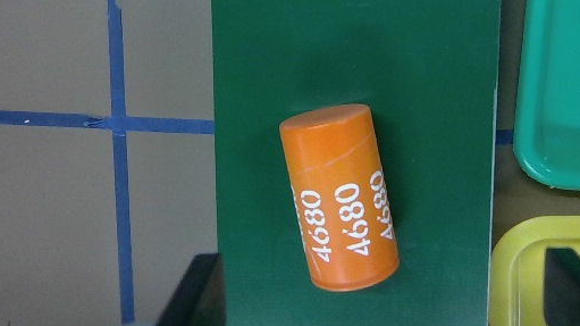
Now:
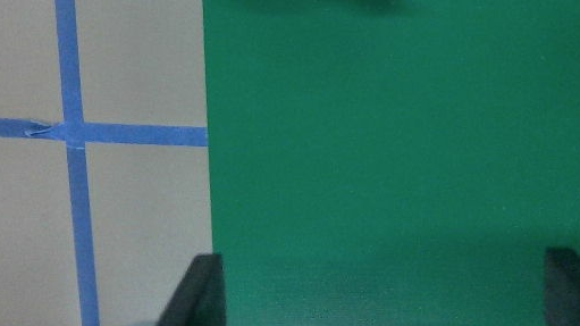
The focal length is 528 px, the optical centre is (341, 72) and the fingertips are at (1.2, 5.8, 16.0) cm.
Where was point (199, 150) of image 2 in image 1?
[210, 138]
